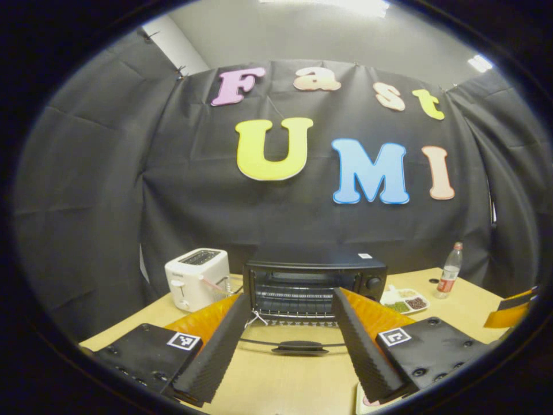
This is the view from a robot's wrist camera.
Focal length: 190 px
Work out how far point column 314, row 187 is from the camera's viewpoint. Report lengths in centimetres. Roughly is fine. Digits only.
75
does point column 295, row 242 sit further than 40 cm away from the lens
yes
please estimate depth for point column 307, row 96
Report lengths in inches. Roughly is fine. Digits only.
31
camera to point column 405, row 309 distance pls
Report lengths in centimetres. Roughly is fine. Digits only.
37
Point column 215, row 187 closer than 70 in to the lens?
yes
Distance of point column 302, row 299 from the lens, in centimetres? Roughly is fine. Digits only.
51
